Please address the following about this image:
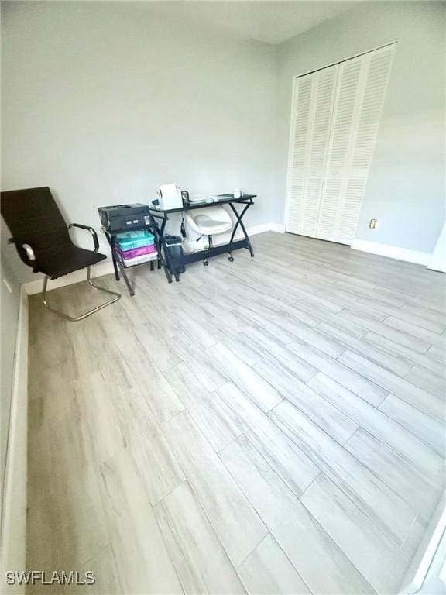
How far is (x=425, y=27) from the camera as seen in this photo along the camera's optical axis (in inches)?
83.4

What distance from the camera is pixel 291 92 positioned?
10.5ft

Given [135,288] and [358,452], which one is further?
[135,288]

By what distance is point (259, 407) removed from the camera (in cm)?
122

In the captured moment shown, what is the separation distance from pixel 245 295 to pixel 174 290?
744mm

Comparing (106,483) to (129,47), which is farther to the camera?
(129,47)

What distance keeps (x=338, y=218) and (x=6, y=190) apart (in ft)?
12.4

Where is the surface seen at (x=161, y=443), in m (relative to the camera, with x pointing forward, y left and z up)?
(1.08, 0.29, -0.69)

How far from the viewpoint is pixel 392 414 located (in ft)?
3.85

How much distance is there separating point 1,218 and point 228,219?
2.25 meters

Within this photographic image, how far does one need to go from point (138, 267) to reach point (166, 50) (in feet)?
7.51

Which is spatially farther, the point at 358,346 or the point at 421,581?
the point at 358,346

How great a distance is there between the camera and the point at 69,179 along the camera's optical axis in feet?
7.48

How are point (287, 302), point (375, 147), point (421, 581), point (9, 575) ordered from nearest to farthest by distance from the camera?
point (421, 581) → point (9, 575) → point (287, 302) → point (375, 147)

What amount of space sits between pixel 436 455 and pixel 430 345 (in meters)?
0.83

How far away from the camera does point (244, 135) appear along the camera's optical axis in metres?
3.25

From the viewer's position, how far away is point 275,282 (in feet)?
8.12

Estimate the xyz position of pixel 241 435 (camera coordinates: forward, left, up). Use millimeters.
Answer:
(1097, -87, -661)

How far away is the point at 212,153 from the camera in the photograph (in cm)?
304

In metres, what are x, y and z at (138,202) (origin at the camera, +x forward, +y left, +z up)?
(2.71, 1.00, 1.12)

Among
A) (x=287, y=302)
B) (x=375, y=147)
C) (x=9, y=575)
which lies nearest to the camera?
(x=9, y=575)

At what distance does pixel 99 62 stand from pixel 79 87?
303 millimetres

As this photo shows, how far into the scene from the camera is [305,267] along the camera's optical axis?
9.09 ft
